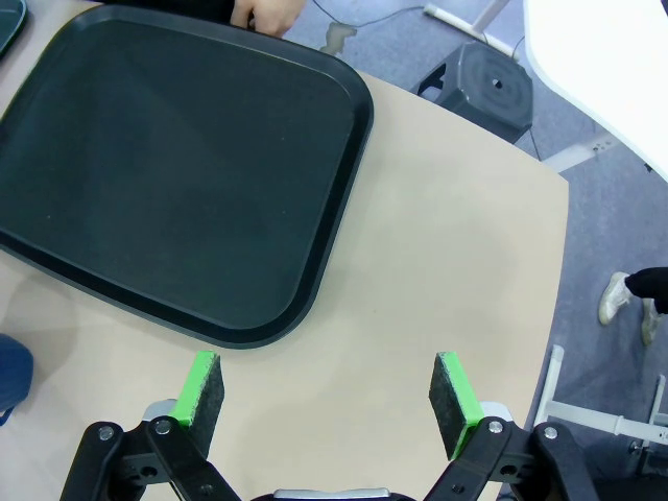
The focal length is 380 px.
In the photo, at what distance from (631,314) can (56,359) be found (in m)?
2.034

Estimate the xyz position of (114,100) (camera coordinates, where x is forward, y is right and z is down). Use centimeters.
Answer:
(27.7, -19.9, -14.4)

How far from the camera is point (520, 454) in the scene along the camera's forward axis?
0.084m

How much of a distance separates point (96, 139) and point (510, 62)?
3.714ft

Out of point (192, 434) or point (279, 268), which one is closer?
point (192, 434)

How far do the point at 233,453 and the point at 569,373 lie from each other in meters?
1.478

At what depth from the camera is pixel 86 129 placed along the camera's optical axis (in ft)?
0.884

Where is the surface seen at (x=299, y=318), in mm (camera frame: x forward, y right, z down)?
(279, -27, 43)

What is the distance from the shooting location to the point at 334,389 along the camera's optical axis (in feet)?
0.968

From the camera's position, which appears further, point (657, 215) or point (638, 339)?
point (657, 215)

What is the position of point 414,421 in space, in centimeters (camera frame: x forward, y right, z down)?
(30.6, 7.0, 14.1)

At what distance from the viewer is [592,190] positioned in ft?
4.680

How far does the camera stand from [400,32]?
1.330 meters

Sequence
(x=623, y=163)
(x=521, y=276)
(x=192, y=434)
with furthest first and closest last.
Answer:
(x=623, y=163)
(x=521, y=276)
(x=192, y=434)

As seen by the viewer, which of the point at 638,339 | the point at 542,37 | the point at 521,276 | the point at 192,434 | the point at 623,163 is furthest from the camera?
the point at 623,163

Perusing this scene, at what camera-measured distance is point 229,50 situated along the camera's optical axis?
304mm

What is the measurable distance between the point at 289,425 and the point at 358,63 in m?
1.318

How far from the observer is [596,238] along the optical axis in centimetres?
139.4

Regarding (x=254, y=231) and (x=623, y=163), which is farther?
(x=623, y=163)

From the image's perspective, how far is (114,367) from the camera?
0.845 feet

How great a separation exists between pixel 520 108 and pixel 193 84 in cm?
96.3

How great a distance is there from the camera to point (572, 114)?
4.791 ft

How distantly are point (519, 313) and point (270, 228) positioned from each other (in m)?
0.249
